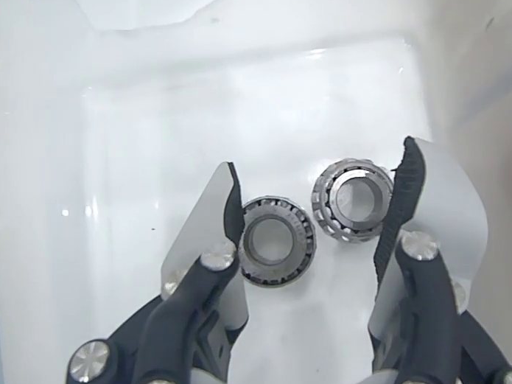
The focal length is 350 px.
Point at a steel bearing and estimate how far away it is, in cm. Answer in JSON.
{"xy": [353, 189], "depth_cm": 15.9}
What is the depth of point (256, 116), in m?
0.171
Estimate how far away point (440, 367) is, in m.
0.063
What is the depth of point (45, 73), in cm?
17.7
